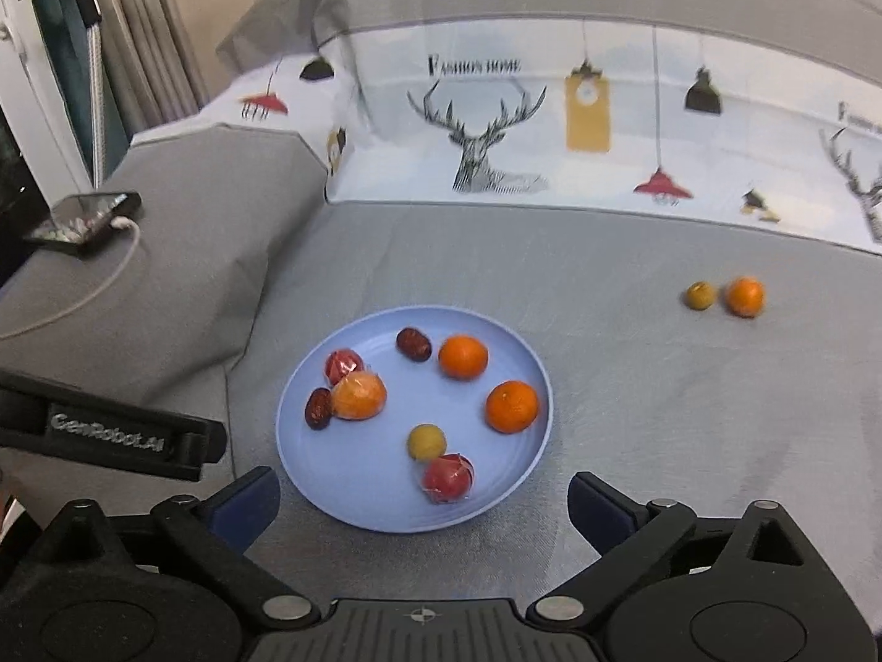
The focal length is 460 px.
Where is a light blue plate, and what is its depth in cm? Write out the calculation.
Location: (367, 489)
Opposite edges: (275, 434), (552, 405)
Span in the image = √((552 - 275)² + (434 - 405)²) = 279 px
Real span ≈ 19.6 cm
Distance from the camera = focal length × real span / span in the image = 460 × 19.6 / 279 = 32.3 cm
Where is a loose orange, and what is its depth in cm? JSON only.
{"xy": [745, 296], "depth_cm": 34.5}
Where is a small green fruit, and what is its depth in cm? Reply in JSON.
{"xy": [701, 296], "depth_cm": 36.5}
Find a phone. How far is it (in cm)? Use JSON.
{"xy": [86, 223], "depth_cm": 30.6}
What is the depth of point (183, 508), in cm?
8.5
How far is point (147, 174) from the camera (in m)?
0.387
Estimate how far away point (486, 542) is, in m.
0.273
